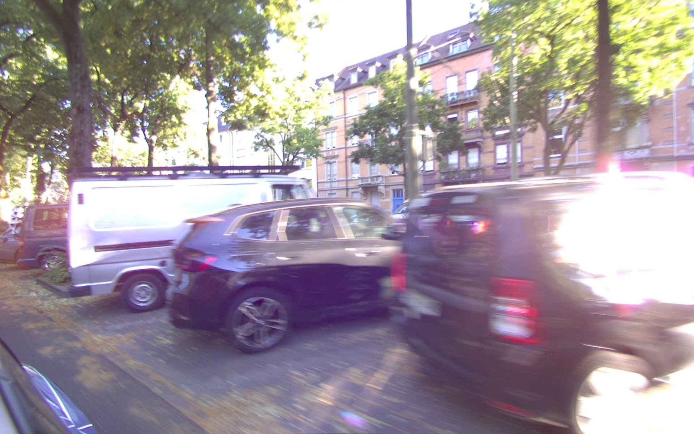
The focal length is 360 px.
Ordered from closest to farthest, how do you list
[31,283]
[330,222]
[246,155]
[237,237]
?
[237,237], [330,222], [31,283], [246,155]

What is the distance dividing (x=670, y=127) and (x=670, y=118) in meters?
0.60

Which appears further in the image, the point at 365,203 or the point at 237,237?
the point at 365,203

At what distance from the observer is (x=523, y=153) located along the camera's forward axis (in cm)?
3083

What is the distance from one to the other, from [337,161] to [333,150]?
4.73ft

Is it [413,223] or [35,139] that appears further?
[35,139]

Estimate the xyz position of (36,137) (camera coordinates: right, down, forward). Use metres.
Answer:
(-20.93, -5.23, 24.74)

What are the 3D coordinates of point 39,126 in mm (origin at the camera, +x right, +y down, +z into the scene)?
(-20683, -5937, 24720)

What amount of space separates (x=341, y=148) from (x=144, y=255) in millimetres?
37829

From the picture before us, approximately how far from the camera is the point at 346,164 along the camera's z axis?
42385 mm

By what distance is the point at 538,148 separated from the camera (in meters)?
30.1

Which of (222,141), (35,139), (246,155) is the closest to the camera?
(35,139)

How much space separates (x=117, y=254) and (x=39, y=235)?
245 inches

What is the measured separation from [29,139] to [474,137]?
34446mm

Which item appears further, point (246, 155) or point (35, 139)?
point (246, 155)

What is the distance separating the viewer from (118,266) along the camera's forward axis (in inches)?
217

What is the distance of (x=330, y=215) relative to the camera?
4325 millimetres

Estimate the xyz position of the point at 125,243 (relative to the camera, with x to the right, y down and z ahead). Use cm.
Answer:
(-332, 42, 553)

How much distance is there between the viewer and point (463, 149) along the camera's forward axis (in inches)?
971

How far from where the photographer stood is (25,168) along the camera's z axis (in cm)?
3437

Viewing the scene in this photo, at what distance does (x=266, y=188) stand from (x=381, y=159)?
1614 centimetres

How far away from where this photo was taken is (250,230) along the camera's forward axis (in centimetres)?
412

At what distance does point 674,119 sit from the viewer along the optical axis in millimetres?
24875
